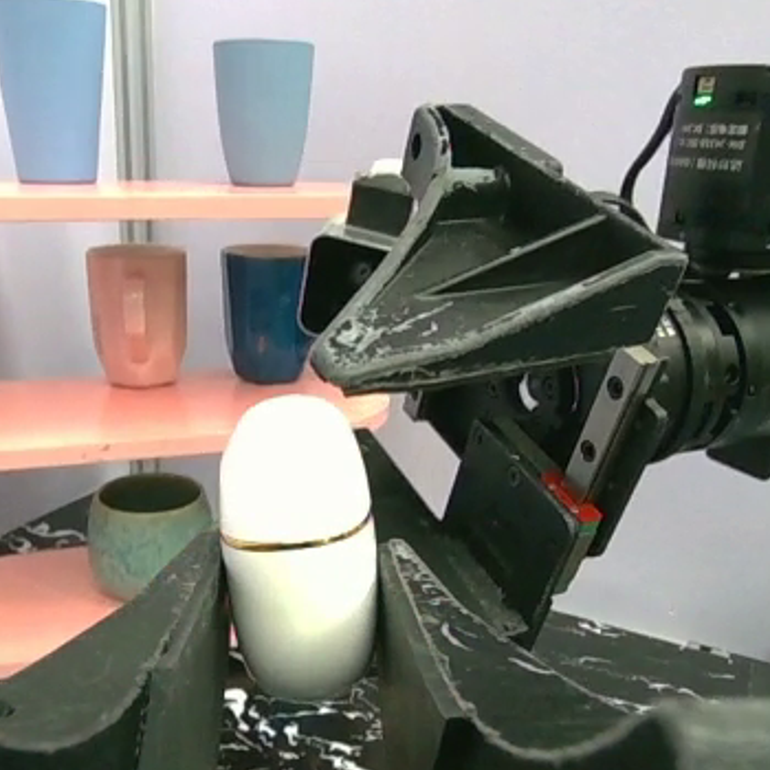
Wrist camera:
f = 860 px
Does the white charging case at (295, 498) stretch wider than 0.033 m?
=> No.
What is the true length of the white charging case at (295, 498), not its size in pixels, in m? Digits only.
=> 0.046
